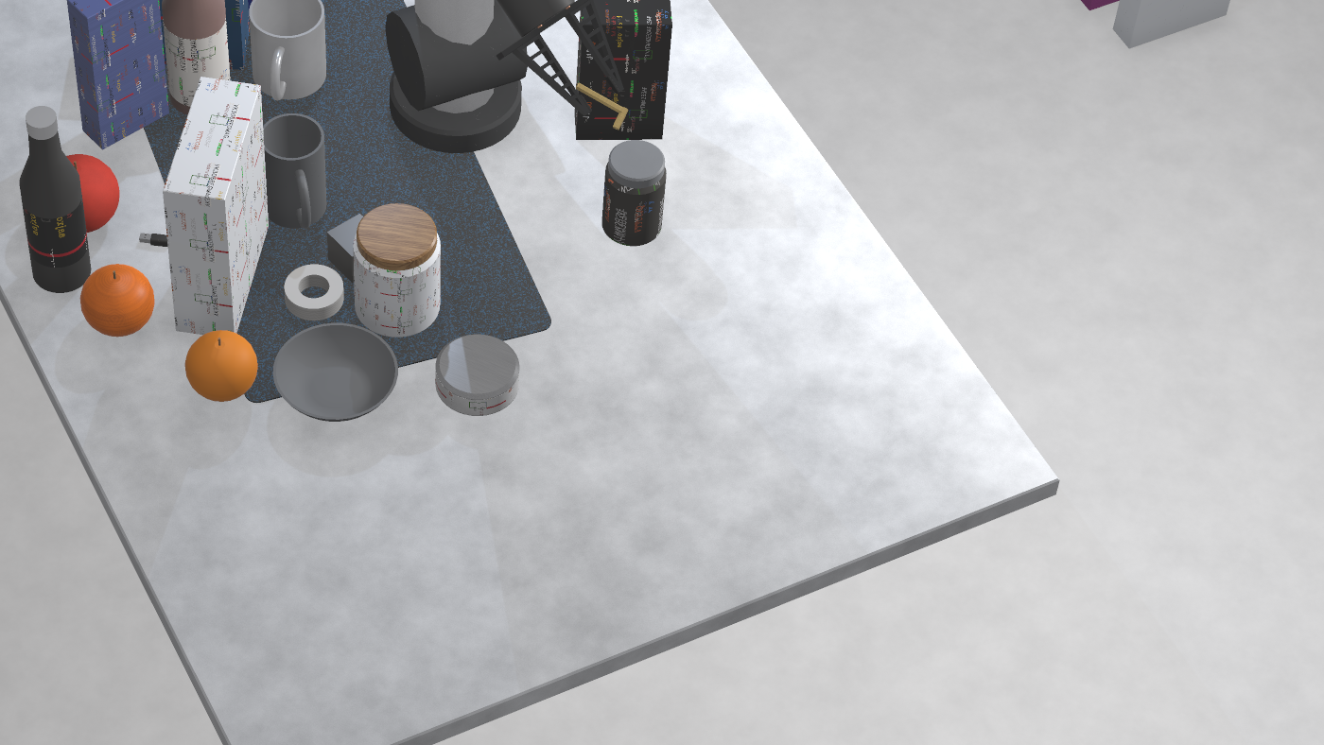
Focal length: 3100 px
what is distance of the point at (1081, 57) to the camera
approximately 4.80 meters
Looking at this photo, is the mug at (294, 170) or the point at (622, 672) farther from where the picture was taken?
the point at (622, 672)
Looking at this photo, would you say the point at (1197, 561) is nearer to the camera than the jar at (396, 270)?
no
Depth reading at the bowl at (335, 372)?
approximately 3.15 meters
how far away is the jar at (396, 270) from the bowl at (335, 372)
approximately 0.13 meters
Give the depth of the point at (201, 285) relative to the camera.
approximately 3.11 meters
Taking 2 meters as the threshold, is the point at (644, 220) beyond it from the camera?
yes
